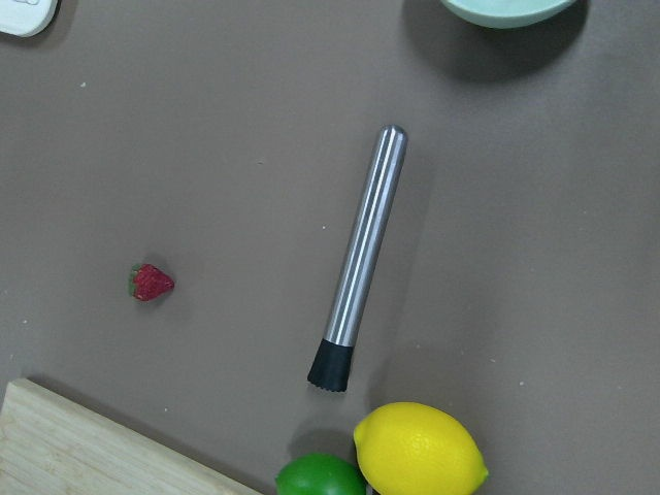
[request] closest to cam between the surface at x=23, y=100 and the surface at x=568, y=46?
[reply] surface at x=568, y=46
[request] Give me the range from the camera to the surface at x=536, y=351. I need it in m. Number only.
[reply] 0.346
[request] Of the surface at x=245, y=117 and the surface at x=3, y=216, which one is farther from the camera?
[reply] surface at x=3, y=216
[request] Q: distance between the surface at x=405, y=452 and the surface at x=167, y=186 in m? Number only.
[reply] 0.300
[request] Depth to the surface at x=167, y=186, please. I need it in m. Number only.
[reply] 0.435
